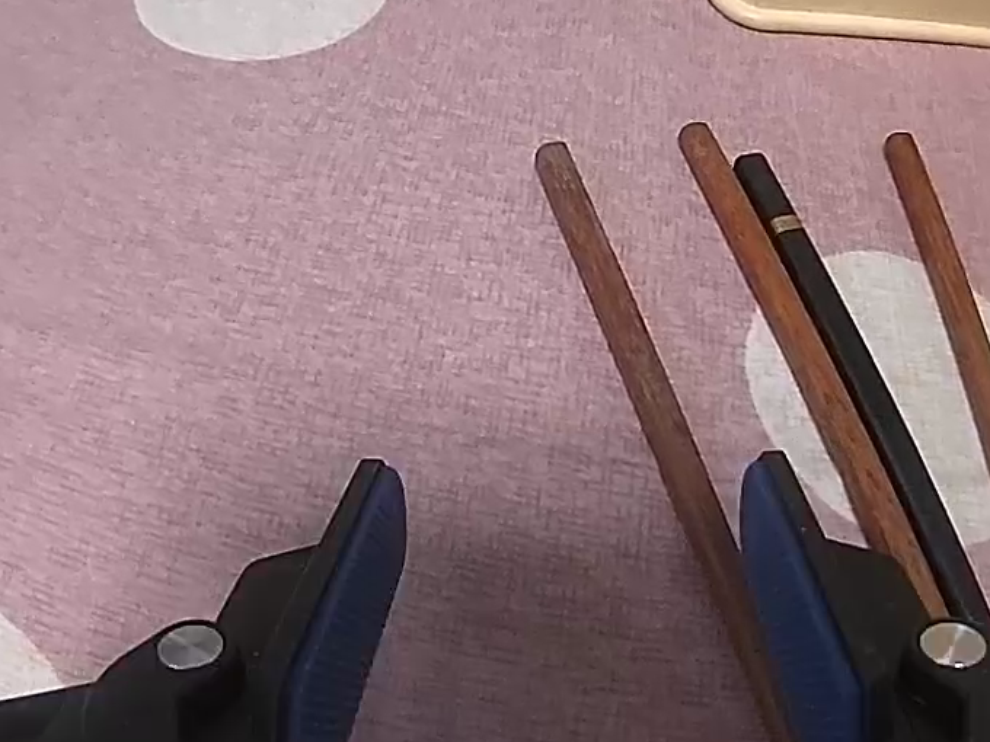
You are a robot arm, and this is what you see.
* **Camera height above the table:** 13.6cm
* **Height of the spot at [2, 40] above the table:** 0.0cm
